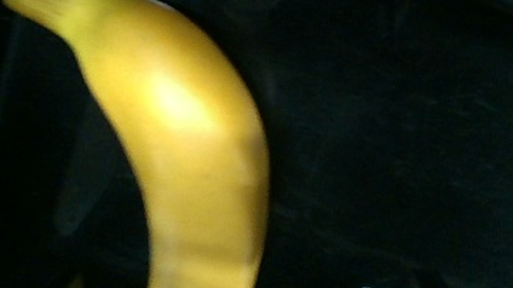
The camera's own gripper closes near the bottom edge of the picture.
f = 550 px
- What's the end-effector-frame vertical offset between the gripper's line and the banana, in meters?
= up 0.055
- How much distance separates the camera from the banana, in meters? Just the number.
= 0.150
- Sideways, where's the banana compared to the fingertips, in meters?
= left 0.019
